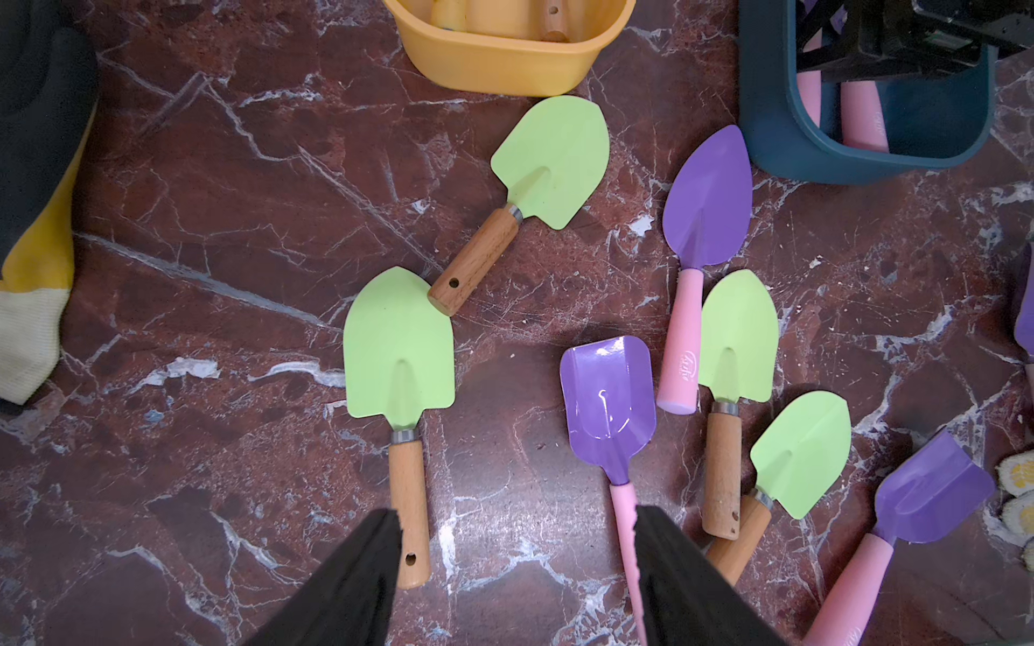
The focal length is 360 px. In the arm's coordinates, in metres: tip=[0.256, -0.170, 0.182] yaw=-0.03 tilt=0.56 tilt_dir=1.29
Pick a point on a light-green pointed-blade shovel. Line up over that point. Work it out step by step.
Light-green pointed-blade shovel: at (400, 364)
Spot straight below the gripper: (479, 412)
Gap right in the picture ≈ -0.056 m
Gap up in the picture ≈ 0.033 m
Picture right, in the arm's axes = (cos(yaw), sin(yaw)) = (cos(-0.03), sin(-0.03)) = (1.000, -0.030)
Picture up, in the arm's axes = (-sin(yaw), cos(yaw)) = (0.030, 1.000)
Move = gap right × picture right + gap up × picture up = -0.056 × (1.000, -0.030) + 0.033 × (0.030, 1.000) = (-0.055, 0.035) m
Target = tip + move = (0.256, -0.170) + (-0.055, 0.035) = (0.201, -0.135) m
Distance to move = √((-0.055)² + 0.035²) = 0.065 m
Lined up before the move (within 0.02 m)? 0.065 ≥ 0.02, so no
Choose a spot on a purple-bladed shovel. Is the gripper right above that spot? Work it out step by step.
Purple-bladed shovel: at (705, 220)
Spot straight below the gripper: (479, 412)
Gap right in the picture ≈ 0.181 m
Gap up in the picture ≈ 0.139 m
Picture right, in the arm's axes = (cos(yaw), sin(yaw)) = (cos(-0.03), sin(-0.03)) = (1.000, -0.030)
Picture up, in the arm's axes = (-sin(yaw), cos(yaw)) = (0.030, 1.000)
Move = gap right × picture right + gap up × picture up = 0.181 × (1.000, -0.030) + 0.139 × (0.030, 1.000) = (0.185, 0.134) m
Target = tip + move = (0.256, -0.170) + (0.185, 0.134) = (0.441, -0.036) m
Distance to move = √(0.185² + 0.134²) = 0.228 m
Lined up (within 0.02 m)? 0.228 ≥ 0.02, so no
